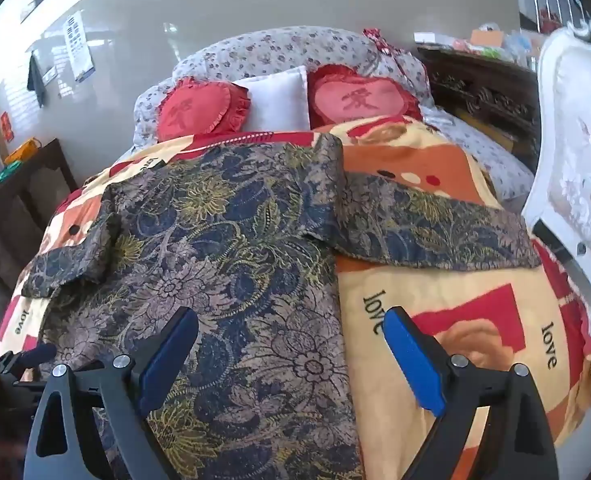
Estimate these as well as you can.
depth reading for point x=465, y=78 (cm)	73.6
lens-to-point x=297, y=200 distance (cm)	33.8
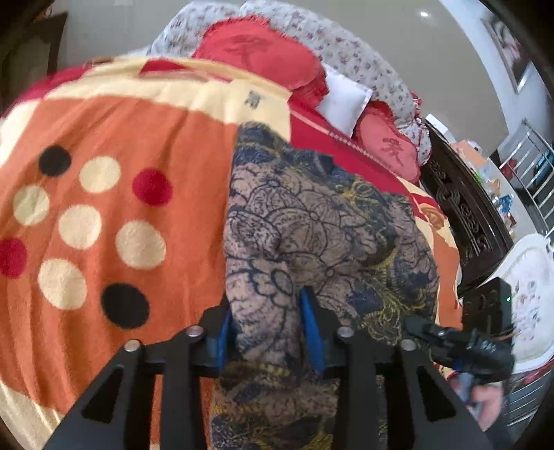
depth reading for point x=252, y=357 (cm)	8.4
lens-to-point x=130, y=208 distance (cm)	12.4
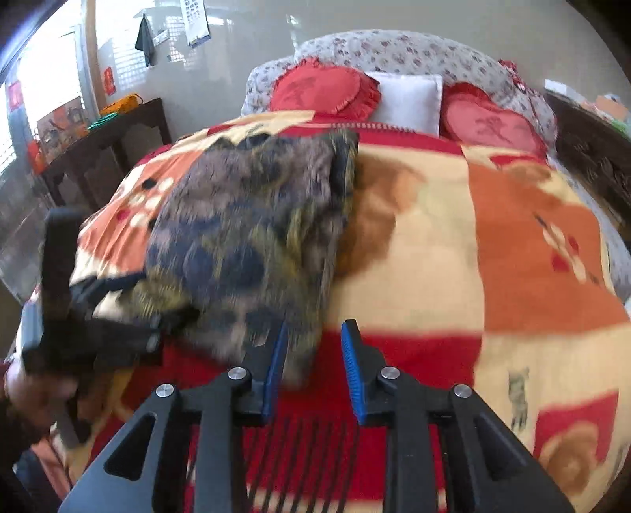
depth reading for point x=276, y=70 (cm)	76.2
lens-to-point x=280, y=125 distance (cm)	41.9
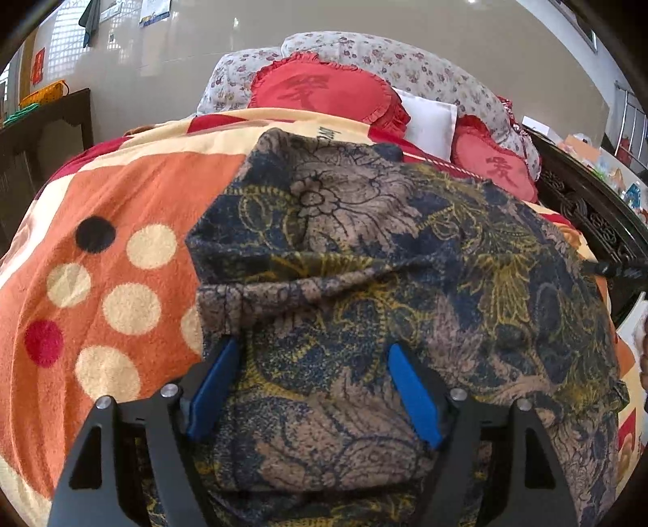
depth reading for point x=120, y=358 (cm)	8.9
lens-to-point x=293, y=327 distance (cm)	10.6
